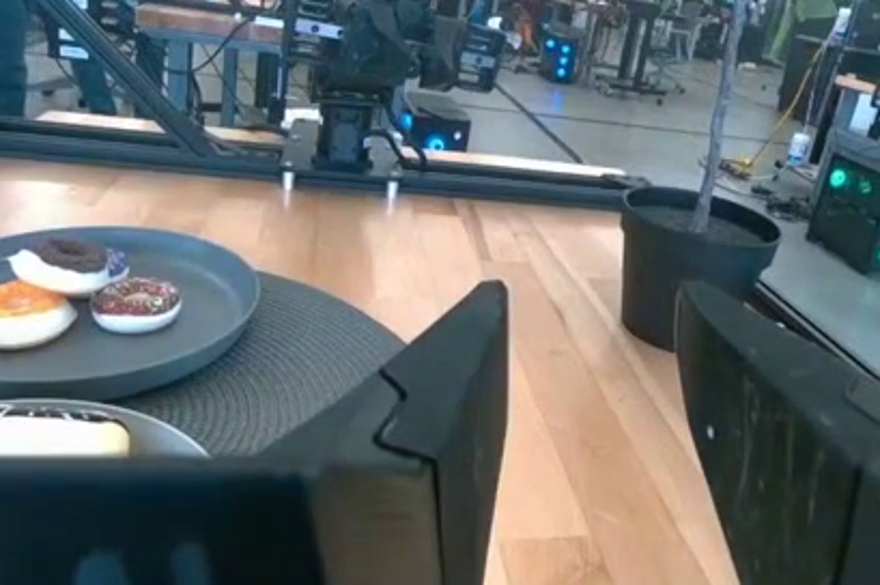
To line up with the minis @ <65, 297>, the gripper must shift left.
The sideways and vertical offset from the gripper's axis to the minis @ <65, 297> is 10.9 inches left and 5.3 inches down.
